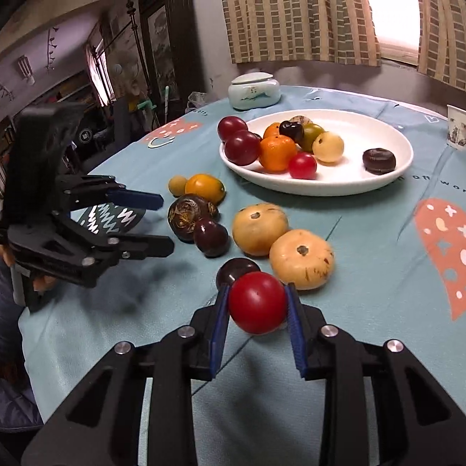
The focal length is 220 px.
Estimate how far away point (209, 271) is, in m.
0.174
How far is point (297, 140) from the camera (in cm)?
24.7
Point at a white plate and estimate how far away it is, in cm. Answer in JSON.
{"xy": [362, 133], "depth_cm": 29.4}
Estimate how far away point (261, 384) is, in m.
0.111
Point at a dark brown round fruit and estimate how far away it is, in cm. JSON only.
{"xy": [190, 208], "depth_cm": 19.3}
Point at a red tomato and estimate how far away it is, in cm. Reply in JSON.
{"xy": [256, 296], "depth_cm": 10.1}
